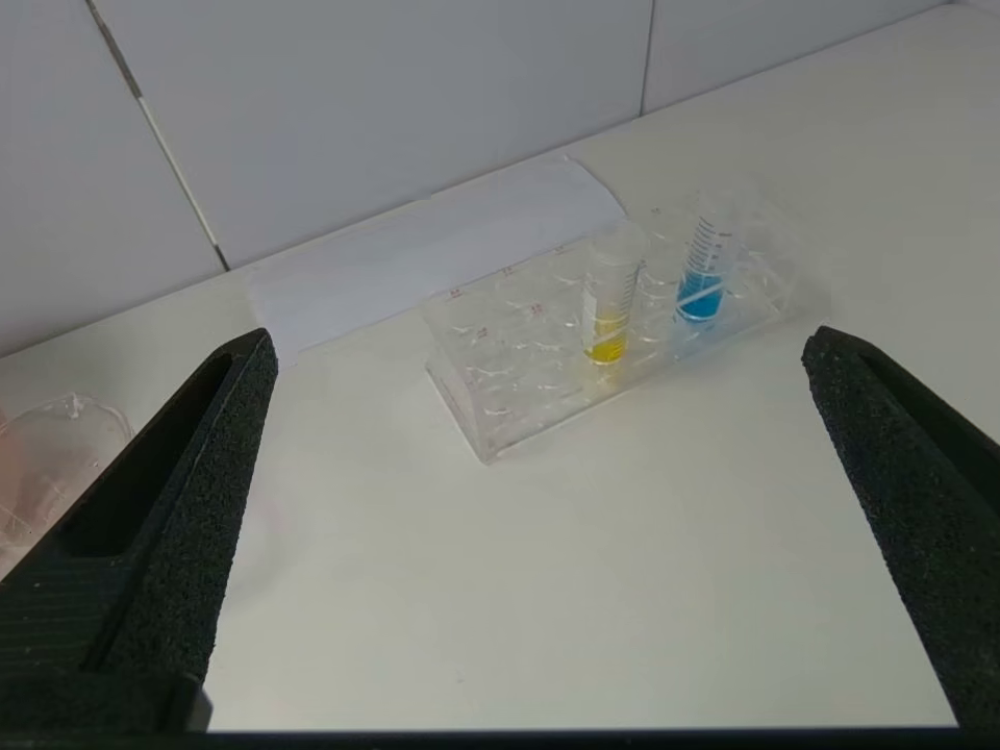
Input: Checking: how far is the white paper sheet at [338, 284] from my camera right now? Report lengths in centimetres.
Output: The camera is 52.2 cm from the white paper sheet at [338, 284].
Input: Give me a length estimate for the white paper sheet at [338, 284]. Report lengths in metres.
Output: My estimate is 0.303 m.
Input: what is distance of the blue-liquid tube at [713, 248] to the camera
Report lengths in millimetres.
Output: 390 mm, roughly.
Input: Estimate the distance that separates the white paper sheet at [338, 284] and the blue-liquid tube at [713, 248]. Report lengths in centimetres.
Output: Somewhere around 28.1 cm.
